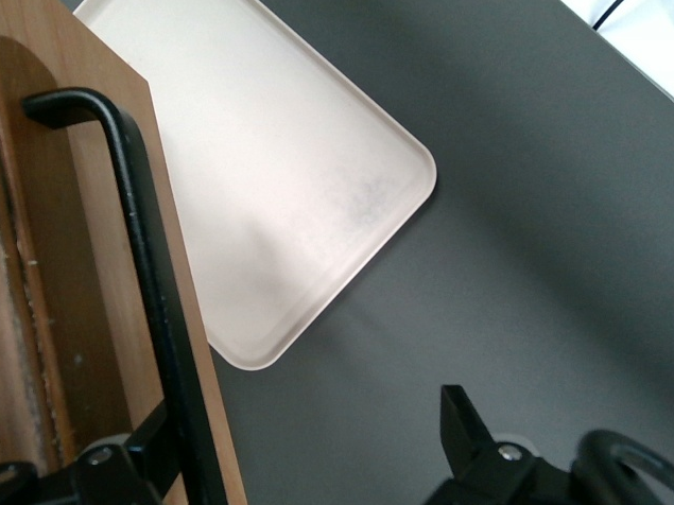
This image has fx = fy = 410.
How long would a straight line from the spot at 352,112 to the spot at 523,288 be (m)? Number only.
0.230
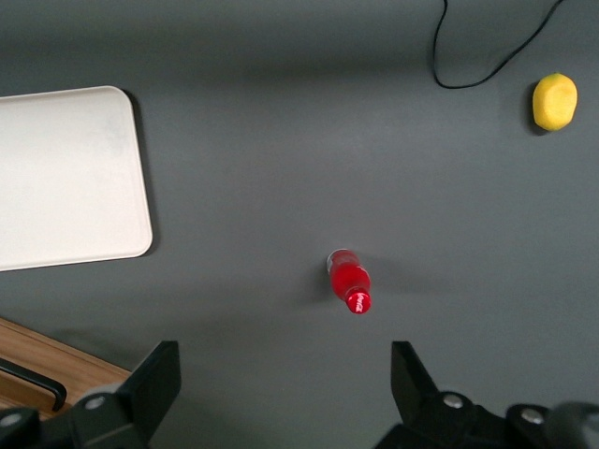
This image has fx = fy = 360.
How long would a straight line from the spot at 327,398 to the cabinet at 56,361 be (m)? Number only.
0.446
